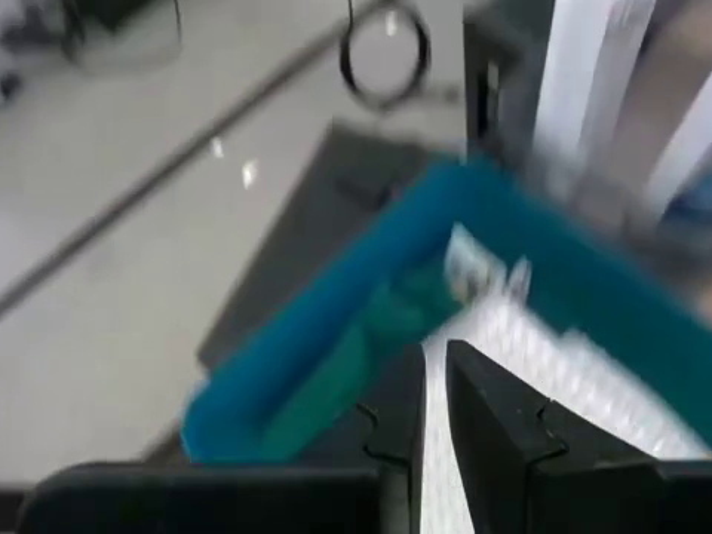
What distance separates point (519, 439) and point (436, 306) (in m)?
0.17

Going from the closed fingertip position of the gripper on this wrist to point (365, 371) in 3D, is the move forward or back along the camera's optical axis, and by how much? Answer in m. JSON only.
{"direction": "forward", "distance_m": 0.109}

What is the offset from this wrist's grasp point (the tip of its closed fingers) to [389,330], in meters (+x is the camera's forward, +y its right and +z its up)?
(0.111, -0.001, -0.009)

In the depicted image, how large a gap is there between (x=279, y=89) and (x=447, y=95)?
22.10 inches

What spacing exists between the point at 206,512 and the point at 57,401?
4.887ft

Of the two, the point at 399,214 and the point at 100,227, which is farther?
the point at 100,227

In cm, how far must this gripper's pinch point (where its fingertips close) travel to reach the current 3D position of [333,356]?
12.4

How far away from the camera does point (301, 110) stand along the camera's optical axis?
154.9 centimetres

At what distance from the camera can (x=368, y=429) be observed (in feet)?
0.21

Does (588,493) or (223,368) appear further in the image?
(223,368)

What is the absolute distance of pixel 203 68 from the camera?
5.697 ft

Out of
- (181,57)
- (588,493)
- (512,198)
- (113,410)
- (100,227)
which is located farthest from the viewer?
(181,57)

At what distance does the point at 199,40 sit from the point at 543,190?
186.3cm

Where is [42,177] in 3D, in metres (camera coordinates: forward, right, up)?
(1.669, -1.052, 0.301)

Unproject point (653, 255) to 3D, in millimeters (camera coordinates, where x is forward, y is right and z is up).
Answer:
(258, 166, 6)

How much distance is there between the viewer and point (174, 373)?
48.64 inches

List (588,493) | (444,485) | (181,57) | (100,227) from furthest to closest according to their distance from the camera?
(181,57) → (100,227) → (444,485) → (588,493)

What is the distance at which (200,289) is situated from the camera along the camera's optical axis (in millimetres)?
1326

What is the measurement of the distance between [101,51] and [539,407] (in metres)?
2.27

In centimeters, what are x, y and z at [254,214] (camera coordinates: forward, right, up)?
(140.2, -28.9, 15.1)

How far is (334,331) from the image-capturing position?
0.751 feet

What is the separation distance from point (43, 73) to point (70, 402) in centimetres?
136.9

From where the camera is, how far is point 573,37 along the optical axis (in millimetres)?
184

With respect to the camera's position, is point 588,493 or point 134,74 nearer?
point 588,493

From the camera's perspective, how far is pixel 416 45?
1.53m

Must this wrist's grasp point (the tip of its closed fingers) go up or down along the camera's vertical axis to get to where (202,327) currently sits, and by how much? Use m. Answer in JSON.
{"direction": "down", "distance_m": 0.137}

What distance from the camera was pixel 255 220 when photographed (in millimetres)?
1393
